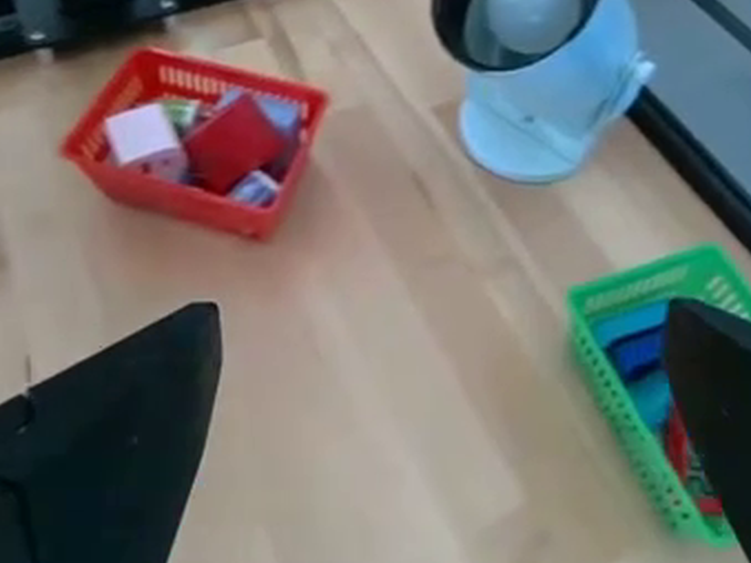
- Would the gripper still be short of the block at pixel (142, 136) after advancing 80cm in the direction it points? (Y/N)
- N
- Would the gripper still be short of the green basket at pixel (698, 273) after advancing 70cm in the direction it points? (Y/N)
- N
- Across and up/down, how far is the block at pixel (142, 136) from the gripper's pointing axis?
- The alignment correction needed for the block at pixel (142, 136) in gripper coordinates is 17.1cm to the left and 6.6cm down.
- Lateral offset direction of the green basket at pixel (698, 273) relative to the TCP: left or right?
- The answer is right.
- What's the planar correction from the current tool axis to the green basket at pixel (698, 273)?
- Move the gripper 19.1cm to the right and 14.3cm down.
